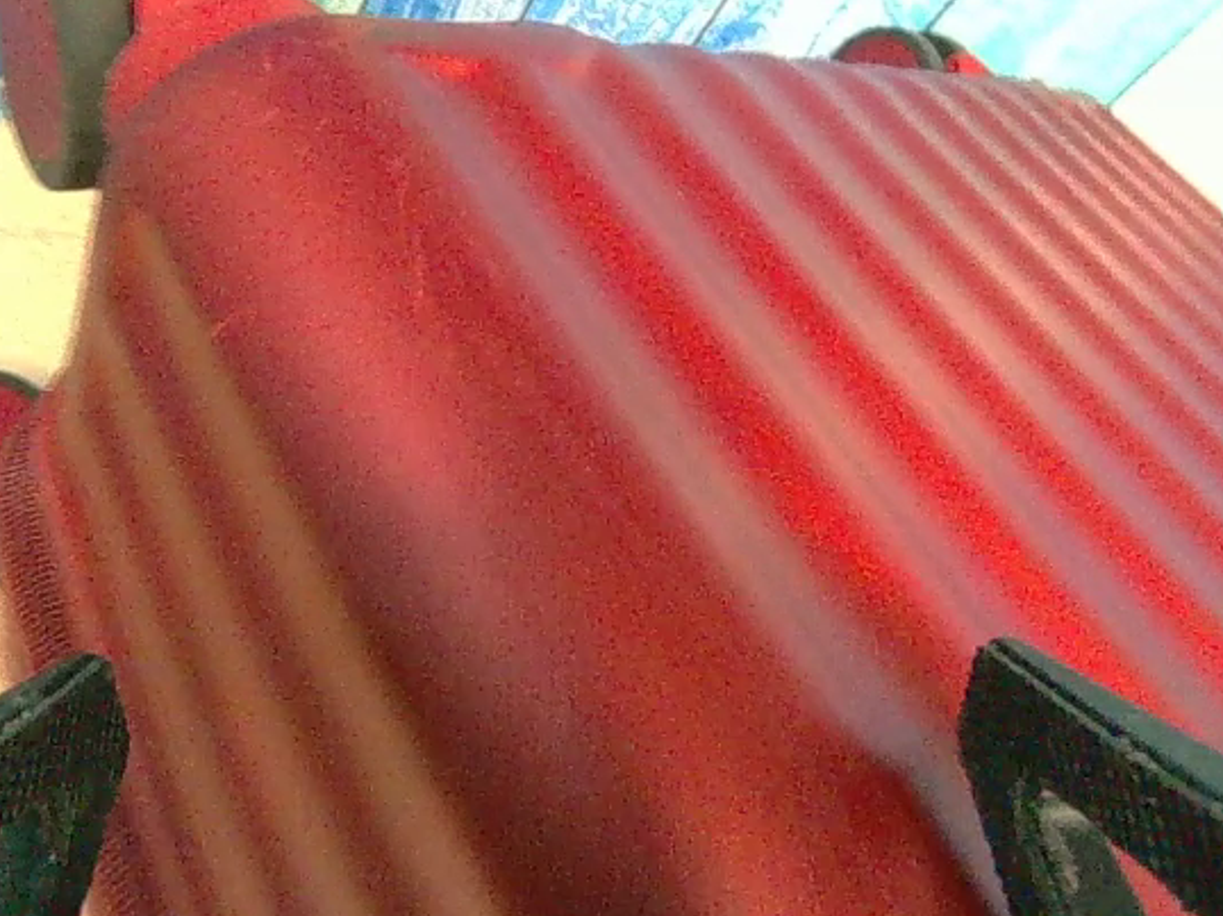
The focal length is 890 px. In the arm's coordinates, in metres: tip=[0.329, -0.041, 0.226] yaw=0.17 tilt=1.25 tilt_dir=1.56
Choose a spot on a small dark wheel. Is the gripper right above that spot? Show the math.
Small dark wheel: at (901, 48)
Where the gripper would land: (539, 700)
Offset right in the image ≈ 0.181 m
Offset up in the image ≈ 0.319 m
Image right, in the arm's axes = (cos(yaw), sin(yaw)) = (cos(0.17), sin(0.17)) = (0.986, 0.169)
Image up, in the arm's axes = (-sin(yaw), cos(yaw)) = (-0.169, 0.986)
Move = offset right × image right + offset up × image up = 0.181 × (0.986, 0.169) + 0.319 × (-0.169, 0.986) = (0.125, 0.345) m
Goal = tip + move = (0.329, -0.041) + (0.125, 0.345) = (0.454, 0.304) m
Distance to move = √(0.125² + 0.345²) = 0.367 m
Lined up (within 0.02 m)? 0.367 ≥ 0.02, so no
